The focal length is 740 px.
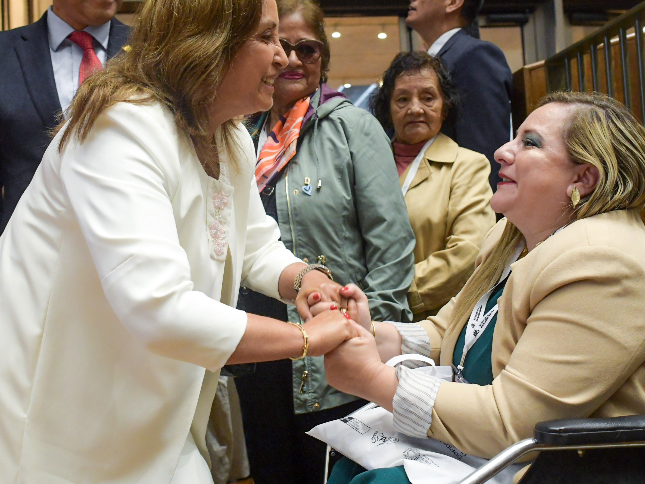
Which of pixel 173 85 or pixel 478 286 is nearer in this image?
pixel 173 85

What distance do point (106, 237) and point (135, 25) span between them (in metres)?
0.43

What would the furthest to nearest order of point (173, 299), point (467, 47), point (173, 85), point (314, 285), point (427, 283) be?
1. point (467, 47)
2. point (427, 283)
3. point (314, 285)
4. point (173, 85)
5. point (173, 299)

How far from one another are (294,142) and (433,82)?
28.1 inches

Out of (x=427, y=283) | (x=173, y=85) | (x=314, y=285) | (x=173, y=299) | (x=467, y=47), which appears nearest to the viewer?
(x=173, y=299)

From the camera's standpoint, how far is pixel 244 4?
1219 mm

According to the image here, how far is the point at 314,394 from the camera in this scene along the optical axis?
185cm

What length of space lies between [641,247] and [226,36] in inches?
30.5

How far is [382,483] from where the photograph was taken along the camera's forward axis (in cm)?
116

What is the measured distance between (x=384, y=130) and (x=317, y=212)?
727mm

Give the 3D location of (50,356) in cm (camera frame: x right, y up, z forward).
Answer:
(-40, -17, 114)

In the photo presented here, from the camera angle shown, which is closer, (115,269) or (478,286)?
(115,269)

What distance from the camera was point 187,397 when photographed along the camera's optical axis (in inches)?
47.2

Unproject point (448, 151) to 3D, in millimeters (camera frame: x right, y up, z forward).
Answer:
(409, 293, 2383)

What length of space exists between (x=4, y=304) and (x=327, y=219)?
0.94 meters

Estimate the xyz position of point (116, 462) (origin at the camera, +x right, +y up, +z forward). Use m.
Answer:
(-0.31, -0.33, 1.15)

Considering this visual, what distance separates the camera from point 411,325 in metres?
1.69

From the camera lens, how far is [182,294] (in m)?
1.04

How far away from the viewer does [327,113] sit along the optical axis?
2.09 m

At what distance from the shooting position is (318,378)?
186 centimetres

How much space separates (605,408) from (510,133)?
1.89m

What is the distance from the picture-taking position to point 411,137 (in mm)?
2465

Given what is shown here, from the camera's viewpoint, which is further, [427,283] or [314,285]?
[427,283]
